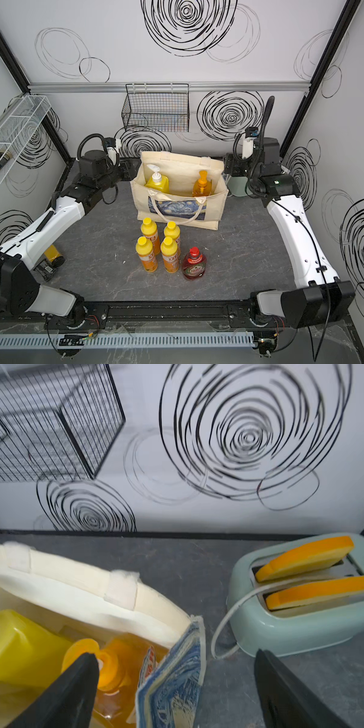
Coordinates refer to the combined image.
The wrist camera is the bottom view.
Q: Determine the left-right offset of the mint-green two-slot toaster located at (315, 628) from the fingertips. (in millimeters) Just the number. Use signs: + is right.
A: 182
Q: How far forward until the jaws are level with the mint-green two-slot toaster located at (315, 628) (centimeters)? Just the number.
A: 13.2
